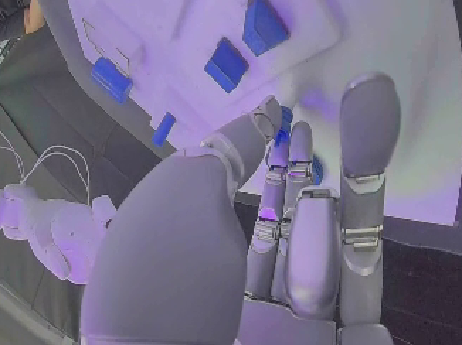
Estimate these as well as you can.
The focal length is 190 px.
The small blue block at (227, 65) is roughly 2 centimetres across.
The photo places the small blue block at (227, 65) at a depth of 11 centimetres.
